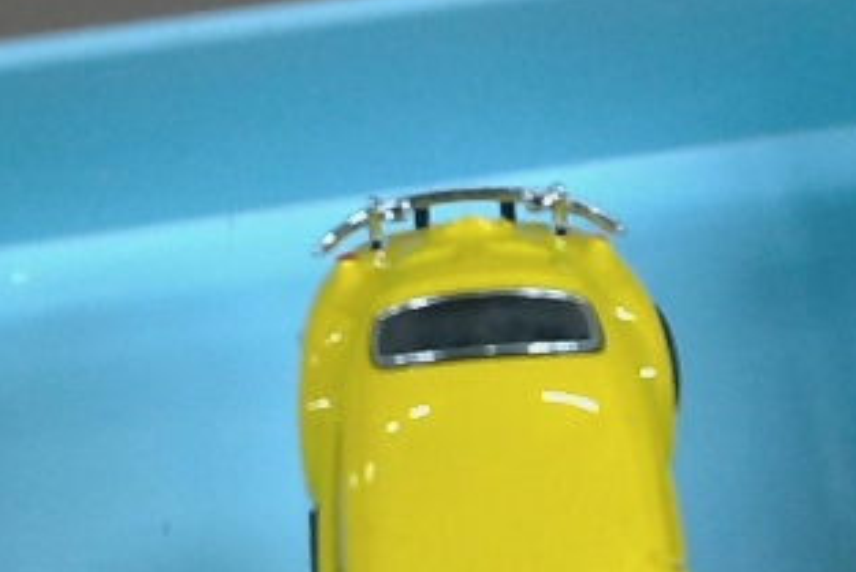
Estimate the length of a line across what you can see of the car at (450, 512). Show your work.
Actual span ~ 3.9 cm
Edges: (311, 521), (677, 498)
Span in pixels = sqrt((677 - 311)**2 + (521 - 498)**2) = 367 px
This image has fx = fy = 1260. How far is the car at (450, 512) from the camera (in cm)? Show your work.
Depth = focal length * actual span / span in pixels = 1260 * 3.9 / 367 = 13.4 cm
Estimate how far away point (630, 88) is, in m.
0.27
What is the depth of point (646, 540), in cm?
12.8
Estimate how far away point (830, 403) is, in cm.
28.6
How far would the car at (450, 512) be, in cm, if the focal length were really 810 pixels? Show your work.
Depth = focal length * actual span / span in pixels = 810 * 3.9 / 367 = 8.6 cm
